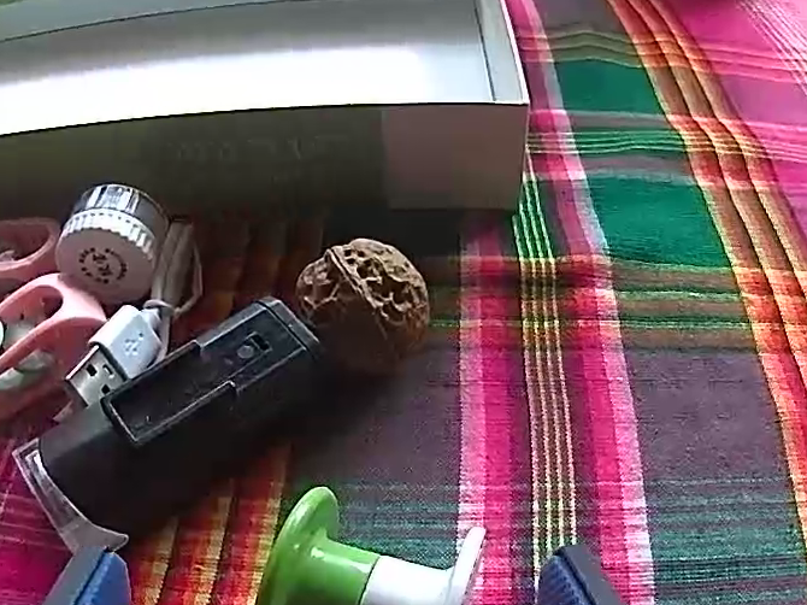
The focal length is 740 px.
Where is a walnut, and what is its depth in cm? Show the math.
Location: (361, 298)
Edges: (328, 250), (406, 356)
Apparent size = √((406 - 328)² + (356 - 250)²) = 132 px
True size ≈ 2.8 cm
Depth = focal length · true size / apparent size = 740 · 2.8 / 132 = 15.7 cm
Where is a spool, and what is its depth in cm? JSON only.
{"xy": [367, 603], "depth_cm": 11.1}
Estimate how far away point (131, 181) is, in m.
0.20
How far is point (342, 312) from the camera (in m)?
0.15
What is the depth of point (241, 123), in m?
0.18
